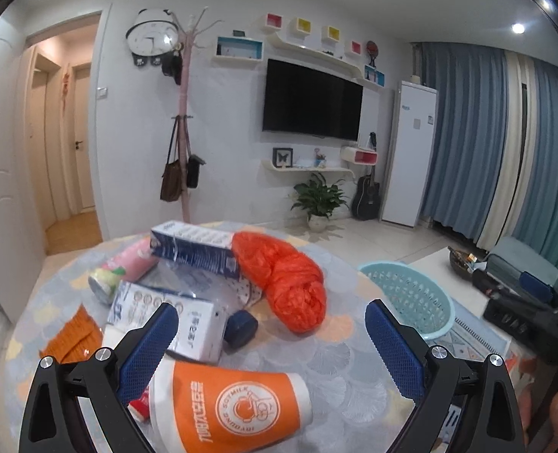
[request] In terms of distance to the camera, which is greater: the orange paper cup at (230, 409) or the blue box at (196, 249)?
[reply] The blue box, I'd say.
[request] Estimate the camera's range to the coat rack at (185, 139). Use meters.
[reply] 1.344 m, roughly.
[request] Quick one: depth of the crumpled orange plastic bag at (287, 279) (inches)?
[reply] 10.4 in from the camera.
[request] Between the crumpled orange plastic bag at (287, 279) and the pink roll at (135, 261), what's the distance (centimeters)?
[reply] 21.7 cm
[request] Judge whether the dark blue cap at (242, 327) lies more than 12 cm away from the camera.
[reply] yes
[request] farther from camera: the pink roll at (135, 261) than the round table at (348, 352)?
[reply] yes
